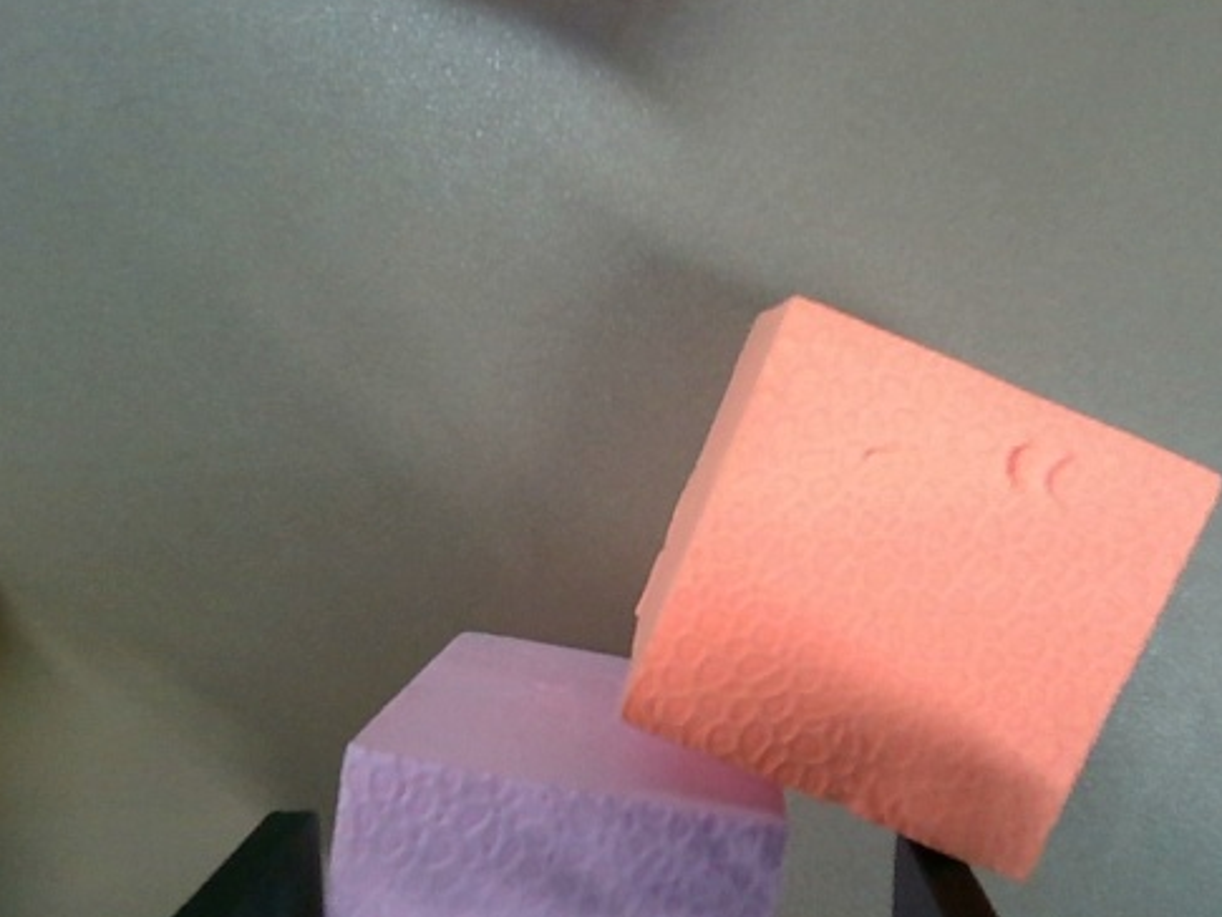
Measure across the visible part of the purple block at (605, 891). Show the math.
Physical span ≈ 5.8 cm
Edge pixels: (333, 857), (771, 912)
Span in the image = sqrt((771 - 333)^2 + (912 - 857)^2) = 441 px
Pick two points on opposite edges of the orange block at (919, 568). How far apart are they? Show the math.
Physical span ≈ 5.7 cm
Edge pixels: (823, 797), (998, 381)
Span in the image = sqrt((998 - 823)^2 + (797 - 381)^2) = 451 px
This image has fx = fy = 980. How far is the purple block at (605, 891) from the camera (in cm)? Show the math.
Depth = focal length * physical span / span in the image = 980 * 5.8 / 441 = 12.9 cm
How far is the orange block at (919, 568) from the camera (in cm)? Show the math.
Depth = focal length * physical span / span in the image = 980 * 5.7 / 451 = 12.4 cm
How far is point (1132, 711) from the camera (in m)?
0.189
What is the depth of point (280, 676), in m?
0.193
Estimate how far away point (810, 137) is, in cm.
17.6
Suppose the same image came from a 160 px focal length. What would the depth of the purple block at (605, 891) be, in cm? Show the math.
Depth = focal length * physical span / span in the image = 160 * 5.8 / 441 = 2.1 cm
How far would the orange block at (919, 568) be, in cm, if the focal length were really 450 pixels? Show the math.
Depth = focal length * physical span / span in the image = 450 * 5.7 / 451 = 5.7 cm
